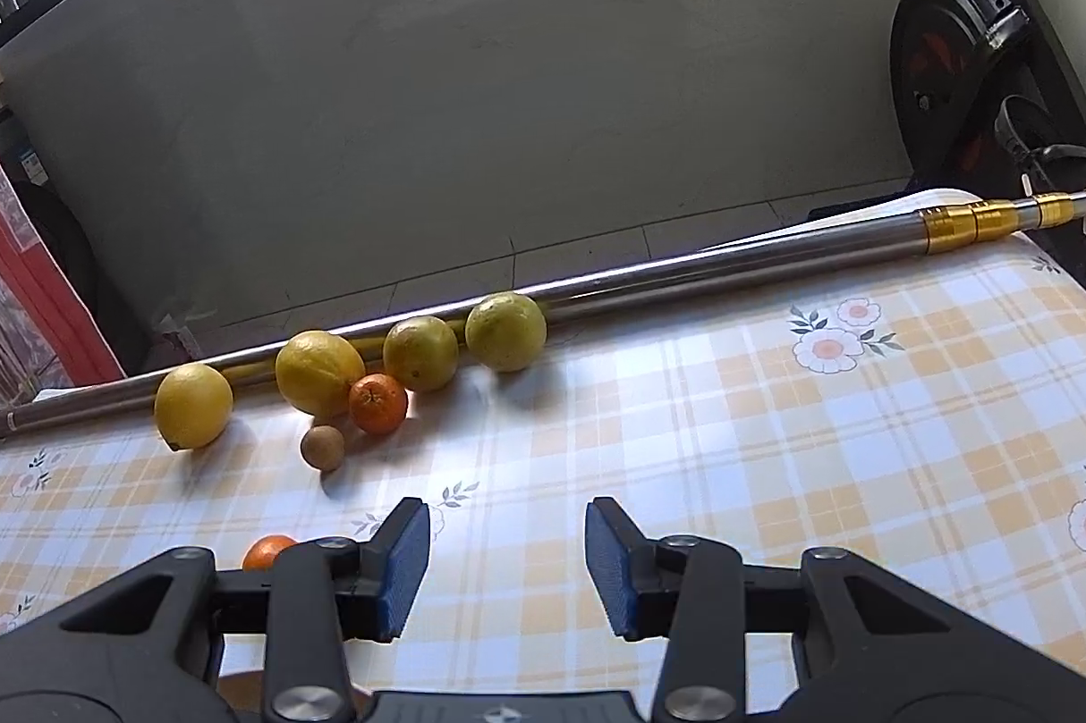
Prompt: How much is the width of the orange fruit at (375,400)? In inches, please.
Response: The real width of the orange fruit at (375,400) is roughly 1.4 in.

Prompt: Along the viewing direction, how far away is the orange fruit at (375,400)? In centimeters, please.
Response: In this image, the depth of the orange fruit at (375,400) is roughly 37.8 cm.

